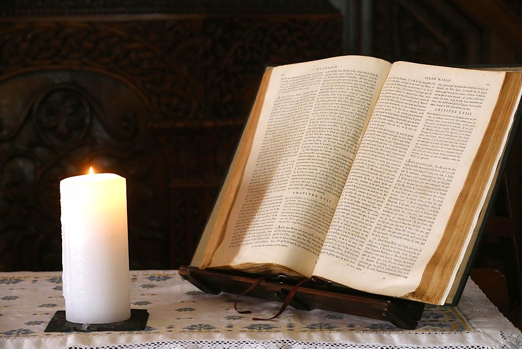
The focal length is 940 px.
Input: For real, which is bigger: the white pillar candle at (95, 248) or the black candle base at (82, 327)? Use a full sentence.
Output: Judging true size, the larger of the white pillar candle at (95, 248) and the black candle base at (82, 327) is the white pillar candle.
Input: Report the longest visible dimension of the wooden book stand at (310, 295). Answer in m. Use a full sentence.
Output: Taking its longest dimension, the wooden book stand at (310, 295) measures about 0.33 metres.
Input: Camera distance of the leather bookmark ribbon at (286, 299)? Answer in m. Use a full sentence.
Output: Along the camera's viewing axis, the leather bookmark ribbon at (286, 299) is 1.27 metres out.
